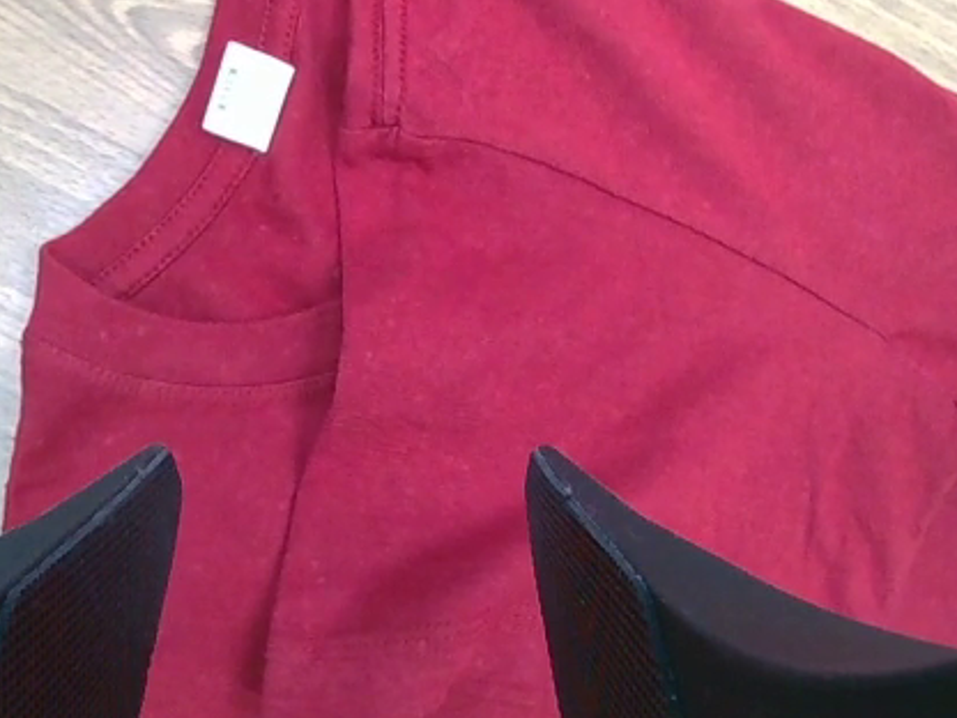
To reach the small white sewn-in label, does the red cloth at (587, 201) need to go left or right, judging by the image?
left
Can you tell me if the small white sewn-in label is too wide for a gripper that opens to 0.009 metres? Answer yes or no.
yes
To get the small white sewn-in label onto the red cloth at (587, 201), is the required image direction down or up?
down
